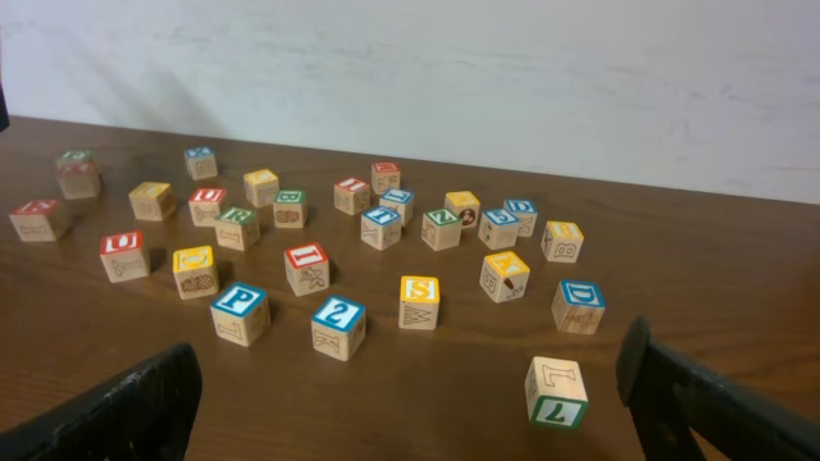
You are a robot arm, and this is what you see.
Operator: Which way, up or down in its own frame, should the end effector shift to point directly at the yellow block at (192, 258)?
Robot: down
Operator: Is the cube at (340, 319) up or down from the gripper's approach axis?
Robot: down
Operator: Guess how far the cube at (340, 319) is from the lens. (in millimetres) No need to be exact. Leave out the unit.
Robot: 291
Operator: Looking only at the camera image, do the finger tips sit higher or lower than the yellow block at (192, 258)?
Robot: lower
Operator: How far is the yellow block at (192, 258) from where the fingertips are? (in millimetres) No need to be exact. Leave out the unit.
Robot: 301
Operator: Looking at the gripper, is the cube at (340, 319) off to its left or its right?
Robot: left
